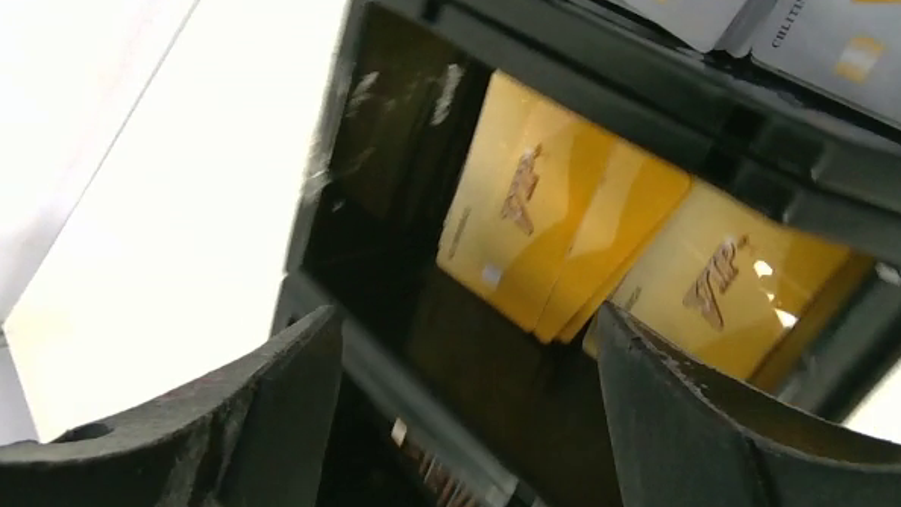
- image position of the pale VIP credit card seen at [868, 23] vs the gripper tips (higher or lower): higher
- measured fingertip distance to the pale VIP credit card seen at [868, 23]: 13.5 cm
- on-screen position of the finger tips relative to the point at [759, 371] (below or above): above
